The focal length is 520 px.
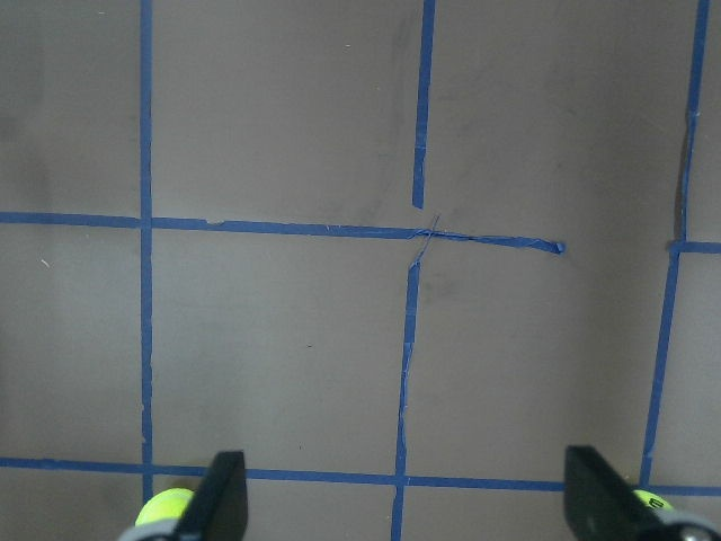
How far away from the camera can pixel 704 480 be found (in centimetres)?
50.8

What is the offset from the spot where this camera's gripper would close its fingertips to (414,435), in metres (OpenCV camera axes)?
(0.038, 0.099, 0.341)

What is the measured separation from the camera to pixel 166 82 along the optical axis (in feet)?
1.491

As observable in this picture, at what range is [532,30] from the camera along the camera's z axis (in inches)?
17.66

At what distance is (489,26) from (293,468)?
0.442m

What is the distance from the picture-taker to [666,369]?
49.2 cm

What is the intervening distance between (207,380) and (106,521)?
181 millimetres

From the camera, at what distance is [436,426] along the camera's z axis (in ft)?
1.641

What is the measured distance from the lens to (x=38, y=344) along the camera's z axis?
19.22 inches

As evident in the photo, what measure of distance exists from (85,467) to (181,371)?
0.457ft

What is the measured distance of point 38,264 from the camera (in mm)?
477

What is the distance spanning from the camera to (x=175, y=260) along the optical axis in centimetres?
47.7

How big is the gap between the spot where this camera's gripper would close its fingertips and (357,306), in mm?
324

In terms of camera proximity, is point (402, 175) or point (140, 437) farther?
point (140, 437)

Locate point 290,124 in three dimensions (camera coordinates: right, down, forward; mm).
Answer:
(-63, -130, 460)

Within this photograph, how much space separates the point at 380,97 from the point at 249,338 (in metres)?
0.248

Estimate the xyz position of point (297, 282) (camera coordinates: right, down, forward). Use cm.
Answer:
(-5.9, 0.9, 48.0)

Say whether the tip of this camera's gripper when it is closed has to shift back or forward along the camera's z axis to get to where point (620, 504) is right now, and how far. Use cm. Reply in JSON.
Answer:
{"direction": "back", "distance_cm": 4.6}

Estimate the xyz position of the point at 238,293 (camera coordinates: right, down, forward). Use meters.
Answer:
(-0.114, 0.020, 0.482)

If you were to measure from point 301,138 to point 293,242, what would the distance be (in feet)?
0.306

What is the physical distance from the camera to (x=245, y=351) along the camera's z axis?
0.490 metres

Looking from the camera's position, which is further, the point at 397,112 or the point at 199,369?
the point at 199,369

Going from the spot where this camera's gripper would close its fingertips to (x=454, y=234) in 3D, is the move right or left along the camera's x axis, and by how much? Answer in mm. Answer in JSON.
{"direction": "right", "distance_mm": 72}

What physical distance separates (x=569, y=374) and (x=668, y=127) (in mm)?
239
